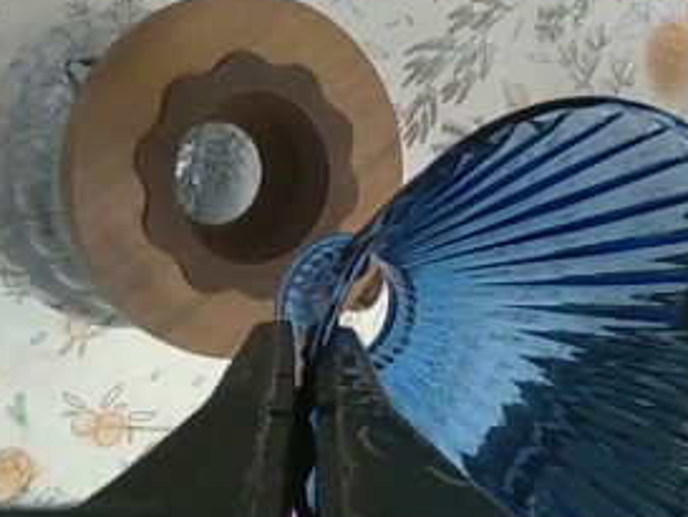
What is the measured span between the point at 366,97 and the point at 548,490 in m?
0.14

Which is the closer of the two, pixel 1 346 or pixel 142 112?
pixel 142 112

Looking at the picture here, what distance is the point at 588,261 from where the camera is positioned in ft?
0.60

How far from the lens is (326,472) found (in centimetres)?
8.9

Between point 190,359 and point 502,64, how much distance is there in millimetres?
195

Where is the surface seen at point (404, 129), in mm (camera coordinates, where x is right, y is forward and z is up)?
(26, 423, 56)

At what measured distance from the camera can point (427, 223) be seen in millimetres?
193

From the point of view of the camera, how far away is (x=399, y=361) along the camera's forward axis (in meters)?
0.20

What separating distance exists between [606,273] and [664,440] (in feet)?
0.10

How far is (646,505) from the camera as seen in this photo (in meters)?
0.18

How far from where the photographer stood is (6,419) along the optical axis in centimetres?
34.6

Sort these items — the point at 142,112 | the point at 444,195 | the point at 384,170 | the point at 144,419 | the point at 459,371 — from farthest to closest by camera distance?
the point at 144,419, the point at 384,170, the point at 142,112, the point at 459,371, the point at 444,195

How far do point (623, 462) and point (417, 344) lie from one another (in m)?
0.05

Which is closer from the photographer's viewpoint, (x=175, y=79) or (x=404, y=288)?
(x=404, y=288)

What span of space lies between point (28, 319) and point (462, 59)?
0.22 m

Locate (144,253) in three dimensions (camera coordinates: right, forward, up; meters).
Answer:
(-0.051, 0.251, 0.001)

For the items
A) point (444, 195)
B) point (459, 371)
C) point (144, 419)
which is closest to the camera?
point (444, 195)

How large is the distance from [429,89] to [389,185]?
0.15 metres

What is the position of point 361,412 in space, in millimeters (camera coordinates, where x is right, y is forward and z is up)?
(2, 104, -16)

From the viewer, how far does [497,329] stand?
0.643 feet

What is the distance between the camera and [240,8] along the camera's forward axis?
258 mm

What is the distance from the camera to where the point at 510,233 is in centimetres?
18.6
